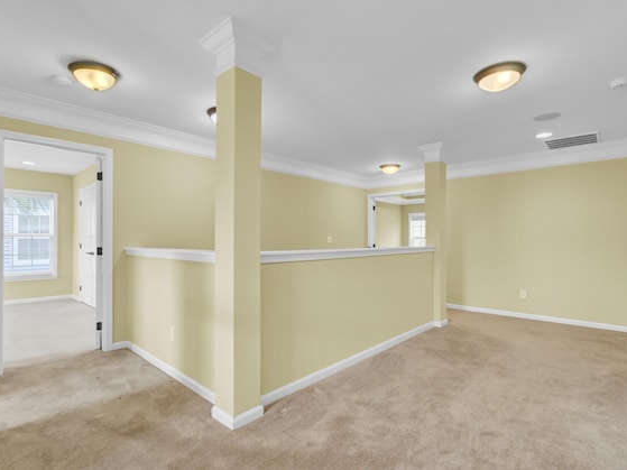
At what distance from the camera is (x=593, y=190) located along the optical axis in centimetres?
450

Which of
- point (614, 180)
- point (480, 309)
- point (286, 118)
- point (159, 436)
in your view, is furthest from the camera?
point (480, 309)

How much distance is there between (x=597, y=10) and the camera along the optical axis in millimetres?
1892

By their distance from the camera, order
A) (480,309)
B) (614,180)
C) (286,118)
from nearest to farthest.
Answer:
1. (286,118)
2. (614,180)
3. (480,309)

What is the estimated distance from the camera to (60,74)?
2682 millimetres

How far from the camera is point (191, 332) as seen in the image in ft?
9.07

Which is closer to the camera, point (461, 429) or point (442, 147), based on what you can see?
point (461, 429)

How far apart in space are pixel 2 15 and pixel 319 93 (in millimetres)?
2124

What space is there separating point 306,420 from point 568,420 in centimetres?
174

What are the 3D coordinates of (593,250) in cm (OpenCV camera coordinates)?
(376, 21, 450)

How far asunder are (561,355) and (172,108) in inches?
183

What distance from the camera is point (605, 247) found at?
4.42 m

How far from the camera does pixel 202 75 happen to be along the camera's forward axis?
2697 mm

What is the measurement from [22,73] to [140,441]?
2.83m

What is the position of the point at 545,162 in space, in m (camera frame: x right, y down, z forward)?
(3.34, -1.05, 4.84)

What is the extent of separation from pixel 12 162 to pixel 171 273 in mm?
4757

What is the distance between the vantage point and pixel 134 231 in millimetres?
3766

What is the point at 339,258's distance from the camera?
3.06 meters

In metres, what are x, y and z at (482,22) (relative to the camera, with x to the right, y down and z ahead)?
(1.02, -1.27, 2.03)

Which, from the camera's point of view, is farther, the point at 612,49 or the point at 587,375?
the point at 587,375

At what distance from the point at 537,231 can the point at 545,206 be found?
0.37 metres

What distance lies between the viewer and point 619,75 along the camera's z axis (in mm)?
2611
